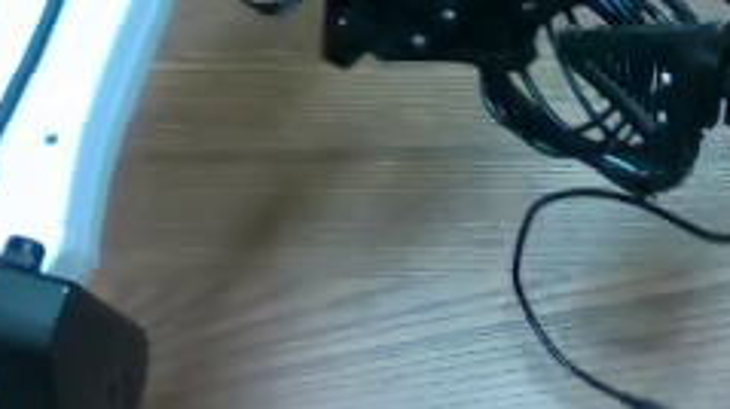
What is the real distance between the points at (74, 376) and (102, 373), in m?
0.027
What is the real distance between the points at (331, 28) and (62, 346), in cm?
21.9
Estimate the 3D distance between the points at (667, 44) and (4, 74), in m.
0.265
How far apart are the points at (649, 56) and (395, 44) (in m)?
0.124
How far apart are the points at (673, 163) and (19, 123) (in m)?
0.275
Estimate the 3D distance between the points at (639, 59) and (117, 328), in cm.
24.0
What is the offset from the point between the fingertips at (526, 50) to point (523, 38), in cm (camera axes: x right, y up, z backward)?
-0.2, 0.5, 1.3
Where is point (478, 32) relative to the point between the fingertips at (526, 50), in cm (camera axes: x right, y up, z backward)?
-2.4, 0.9, 0.6
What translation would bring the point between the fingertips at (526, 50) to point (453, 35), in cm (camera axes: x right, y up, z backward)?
-3.5, 0.7, 1.5
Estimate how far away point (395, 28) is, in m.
0.633
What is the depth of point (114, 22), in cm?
47.0
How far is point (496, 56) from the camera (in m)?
0.669
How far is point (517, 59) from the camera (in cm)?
67.4
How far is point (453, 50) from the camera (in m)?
0.660
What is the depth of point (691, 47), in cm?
56.9
